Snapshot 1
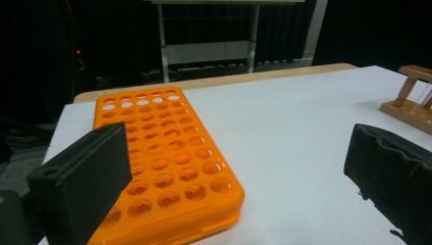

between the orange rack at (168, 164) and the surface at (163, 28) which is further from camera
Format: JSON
{"value": "surface at (163, 28)"}
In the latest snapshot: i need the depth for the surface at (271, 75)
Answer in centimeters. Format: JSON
{"value_cm": 61.4}
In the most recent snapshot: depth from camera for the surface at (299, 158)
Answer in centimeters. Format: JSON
{"value_cm": 29.6}
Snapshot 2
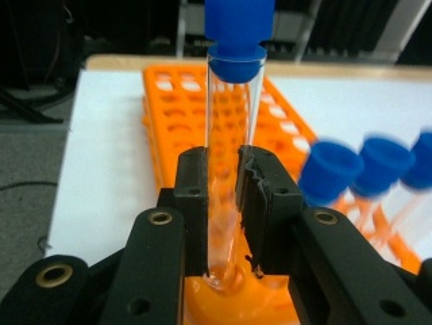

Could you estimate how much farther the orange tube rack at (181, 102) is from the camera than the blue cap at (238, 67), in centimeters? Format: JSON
{"value_cm": 18.1}
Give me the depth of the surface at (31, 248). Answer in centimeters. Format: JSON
{"value_cm": 81.8}
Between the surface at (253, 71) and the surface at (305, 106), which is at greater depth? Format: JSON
{"value": "surface at (305, 106)"}
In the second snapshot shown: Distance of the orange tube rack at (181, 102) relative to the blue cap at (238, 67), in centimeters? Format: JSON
{"value_cm": 18.6}
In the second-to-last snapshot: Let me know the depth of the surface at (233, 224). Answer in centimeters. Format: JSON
{"value_cm": 19.8}
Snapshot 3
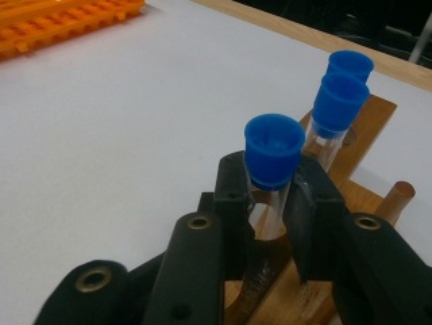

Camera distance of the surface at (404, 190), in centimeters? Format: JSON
{"value_cm": 12.9}
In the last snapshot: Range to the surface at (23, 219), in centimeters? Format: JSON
{"value_cm": 21.1}
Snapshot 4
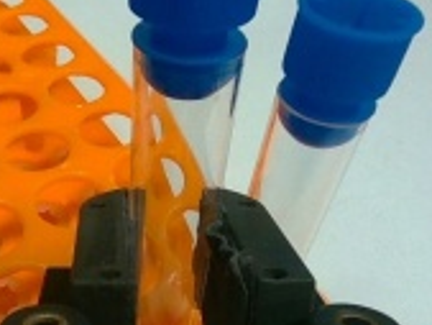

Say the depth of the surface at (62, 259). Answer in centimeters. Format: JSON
{"value_cm": 12.5}
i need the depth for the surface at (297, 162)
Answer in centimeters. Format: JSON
{"value_cm": 9.5}
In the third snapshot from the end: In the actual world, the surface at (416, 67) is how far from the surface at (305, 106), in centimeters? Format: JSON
{"value_cm": 133.9}
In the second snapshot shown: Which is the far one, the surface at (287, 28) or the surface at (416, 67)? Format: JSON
{"value": "surface at (287, 28)"}
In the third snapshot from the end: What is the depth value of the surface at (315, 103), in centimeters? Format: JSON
{"value_cm": 38.3}
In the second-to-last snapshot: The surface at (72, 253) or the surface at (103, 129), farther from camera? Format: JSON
{"value": "surface at (103, 129)"}
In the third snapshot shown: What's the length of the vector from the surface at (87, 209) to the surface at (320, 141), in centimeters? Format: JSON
{"value_cm": 18.1}
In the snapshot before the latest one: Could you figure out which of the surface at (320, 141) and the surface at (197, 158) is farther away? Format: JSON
{"value": "surface at (197, 158)"}
